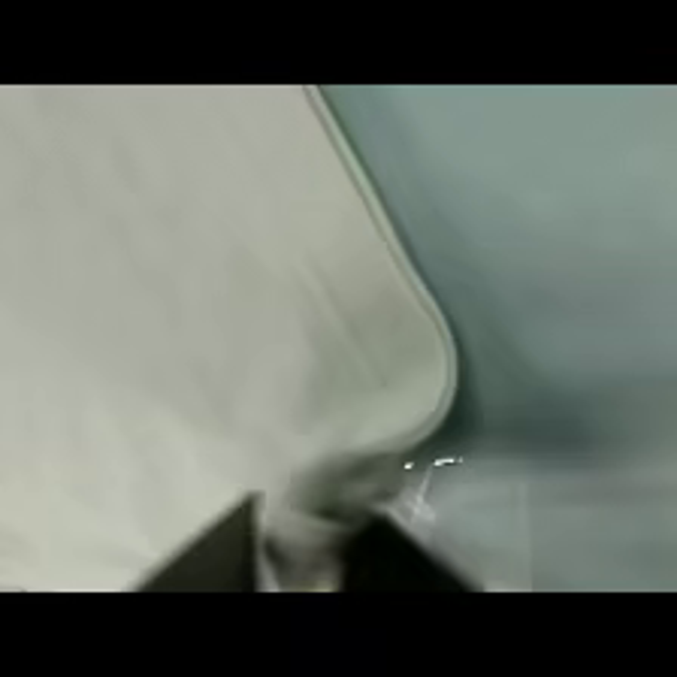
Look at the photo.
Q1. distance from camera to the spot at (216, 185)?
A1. In this image, the depth of the spot at (216, 185) is roughly 14.7cm.

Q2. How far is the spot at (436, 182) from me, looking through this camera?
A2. The z-distance from the camera to the spot at (436, 182) is 12.5cm.

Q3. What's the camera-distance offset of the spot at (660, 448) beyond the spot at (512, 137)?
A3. With the spot at (512, 137) set to zero depth, the spot at (660, 448) sits at 2.3cm.

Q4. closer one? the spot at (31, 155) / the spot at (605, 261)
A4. Out of the spot at (31, 155) and the spot at (605, 261), closest to the camera is the spot at (605, 261).

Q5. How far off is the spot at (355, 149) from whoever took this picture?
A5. The spot at (355, 149) appears at a camera distance of 12.8cm.

